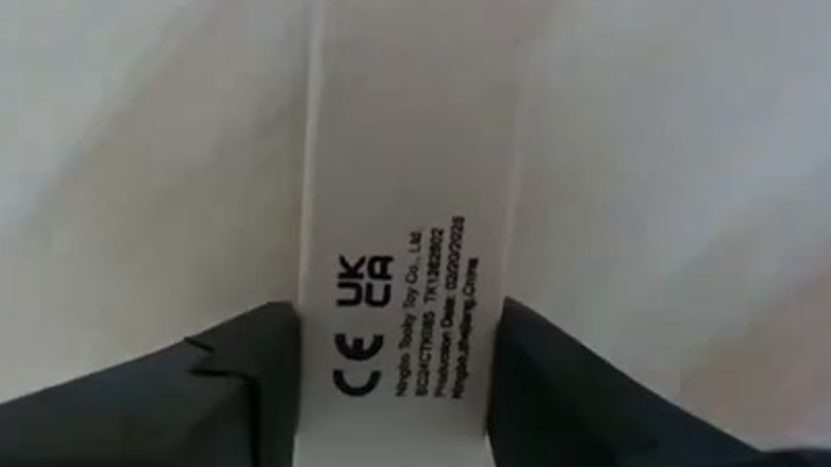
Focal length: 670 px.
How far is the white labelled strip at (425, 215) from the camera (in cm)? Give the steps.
Actual size: about 3.3 cm
Opposite edges: (302, 210), (508, 219)
Size in pixels = sqrt((508 - 302)^2 + (219 - 210)^2) = 206 px
Depth = focal length * actual size / size in pixels = 670 * 3.3 / 206 = 10.7 cm
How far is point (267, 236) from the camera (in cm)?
12.0
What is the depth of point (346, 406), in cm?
11.0
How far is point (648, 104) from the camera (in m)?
0.112
